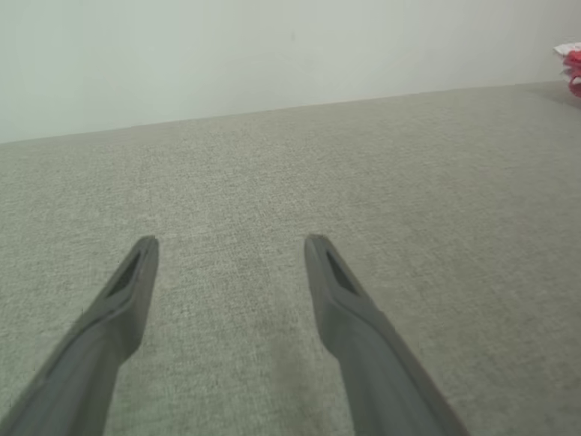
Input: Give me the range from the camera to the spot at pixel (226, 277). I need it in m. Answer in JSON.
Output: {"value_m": 0.160}
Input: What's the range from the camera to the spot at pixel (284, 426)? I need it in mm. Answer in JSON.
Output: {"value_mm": 115}
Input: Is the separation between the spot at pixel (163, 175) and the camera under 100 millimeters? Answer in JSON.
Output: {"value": false}
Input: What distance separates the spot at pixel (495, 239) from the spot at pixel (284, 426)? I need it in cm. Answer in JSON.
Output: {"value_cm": 14.0}
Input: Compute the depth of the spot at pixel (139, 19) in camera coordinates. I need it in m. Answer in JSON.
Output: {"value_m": 0.418}
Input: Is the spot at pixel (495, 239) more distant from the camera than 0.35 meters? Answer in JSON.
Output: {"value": false}
